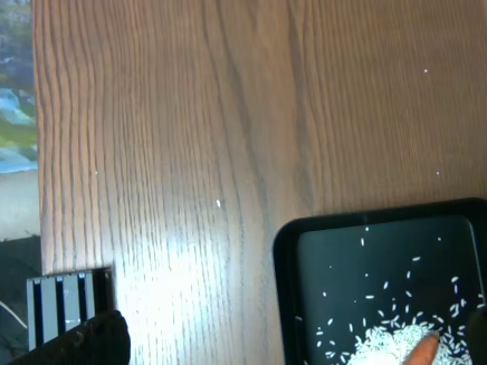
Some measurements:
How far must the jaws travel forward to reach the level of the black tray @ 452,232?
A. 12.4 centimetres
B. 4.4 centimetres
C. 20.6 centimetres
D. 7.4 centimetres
C
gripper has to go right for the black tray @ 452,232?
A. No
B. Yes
B
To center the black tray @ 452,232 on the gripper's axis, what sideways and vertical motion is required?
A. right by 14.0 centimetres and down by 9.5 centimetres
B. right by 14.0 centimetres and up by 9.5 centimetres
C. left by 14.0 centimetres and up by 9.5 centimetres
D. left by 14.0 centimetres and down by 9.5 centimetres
A
